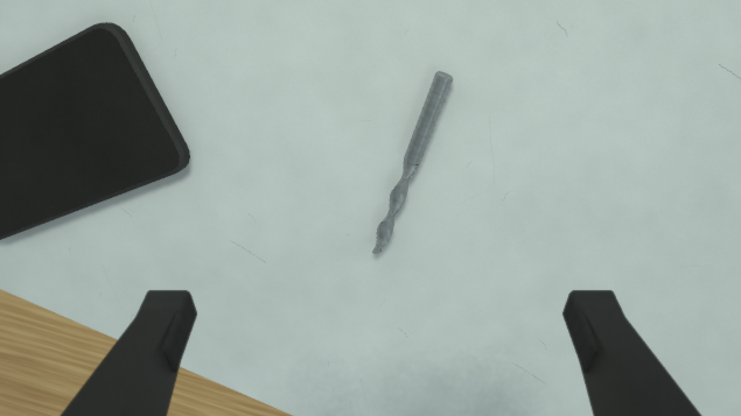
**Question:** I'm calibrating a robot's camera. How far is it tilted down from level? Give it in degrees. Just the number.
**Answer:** 65

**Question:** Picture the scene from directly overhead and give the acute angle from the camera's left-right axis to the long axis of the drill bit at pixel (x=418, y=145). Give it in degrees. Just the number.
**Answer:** 72

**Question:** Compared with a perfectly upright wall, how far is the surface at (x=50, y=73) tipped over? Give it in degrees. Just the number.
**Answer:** 90

